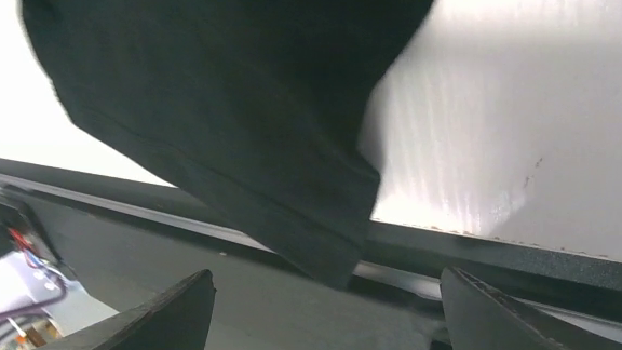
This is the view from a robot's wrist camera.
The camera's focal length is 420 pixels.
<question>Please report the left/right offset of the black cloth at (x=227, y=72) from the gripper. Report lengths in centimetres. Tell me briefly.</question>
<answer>For the black cloth: 3.4 centimetres to the left.</answer>
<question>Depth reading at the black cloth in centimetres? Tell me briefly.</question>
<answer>Its depth is about 14.2 centimetres.</answer>
